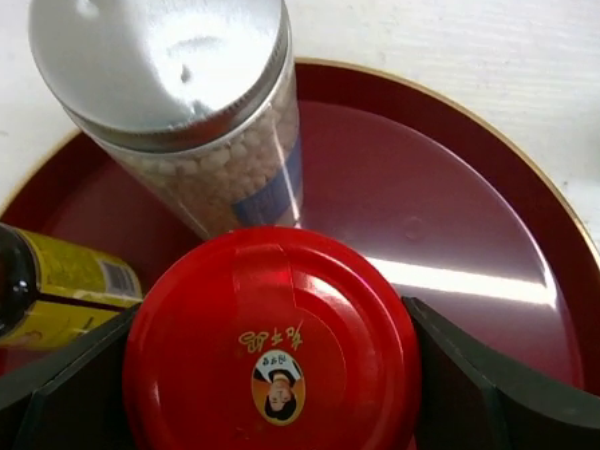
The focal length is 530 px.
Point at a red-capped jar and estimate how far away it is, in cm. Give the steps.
Position in the image: (273, 366)
Edge pixels: (123, 380), (419, 380)
Size in pixels = 419 − 123 = 296 px
Physical size ≈ 6.3 cm
Distance from the camera = focal length × physical size ÷ size in pixels = 530 × 6.3 ÷ 296 = 11.3 cm
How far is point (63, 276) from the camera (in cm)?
17.0
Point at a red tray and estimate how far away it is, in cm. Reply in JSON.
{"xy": [414, 182], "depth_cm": 26.2}
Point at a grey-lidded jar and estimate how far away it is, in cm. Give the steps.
Position in the image: (161, 26)
Edge pixels: (50, 87), (293, 66)
Size in pixels = √((293 − 50)² + (87 − 66)²) = 244 px
Physical size ≈ 5.4 cm
Distance from the camera = focal length × physical size ÷ size in pixels = 530 × 5.4 ÷ 244 = 11.7 cm
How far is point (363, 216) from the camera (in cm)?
26.0
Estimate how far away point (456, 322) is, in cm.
25.0
